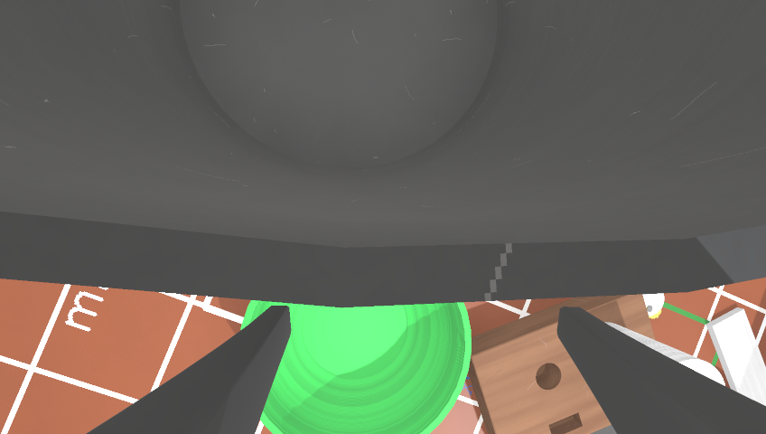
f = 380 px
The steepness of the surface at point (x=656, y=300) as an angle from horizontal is 0 degrees.
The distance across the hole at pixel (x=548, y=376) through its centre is 1.4 centimetres.
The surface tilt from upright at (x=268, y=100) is 90 degrees.
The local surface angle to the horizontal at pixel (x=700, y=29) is 86 degrees.
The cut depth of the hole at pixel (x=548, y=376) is 1.5 centimetres.
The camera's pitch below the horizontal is 83 degrees.
